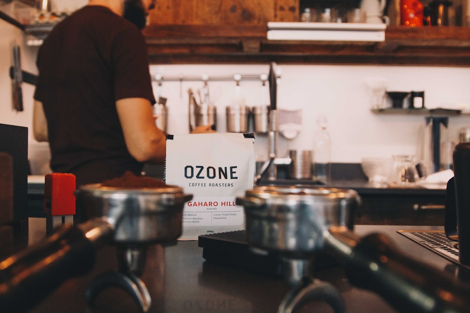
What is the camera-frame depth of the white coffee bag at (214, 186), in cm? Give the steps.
Edges: (195, 134), (195, 240)
Real span across the view ~ 22.1 cm
Span in pixels = 240 - 134 = 106 px
Focal length ~ 400 px
Depth = focal length * real span / span in pixels = 400 * 22.1 / 106 = 83.4 cm
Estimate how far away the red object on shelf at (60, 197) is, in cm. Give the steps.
Edges: (60, 173), (60, 216)
Real span across the view ~ 8.7 cm
Span in pixels = 216 - 173 = 43 px
Depth = focal length * real span / span in pixels = 400 * 8.7 / 43 = 80.9 cm
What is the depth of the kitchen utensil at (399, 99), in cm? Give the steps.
Edges: (385, 93), (409, 93)
Real span across the view ~ 15.3 cm
Span in pixels = 409 - 385 = 24 px
Depth = focal length * real span / span in pixels = 400 * 15.3 / 24 = 255.0 cm
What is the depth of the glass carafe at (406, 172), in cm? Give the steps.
Edges: (405, 155), (405, 186)
Real span across the view ~ 18.6 cm
Span in pixels = 186 - 155 = 31 px
Depth = focal length * real span / span in pixels = 400 * 18.6 / 31 = 240.0 cm
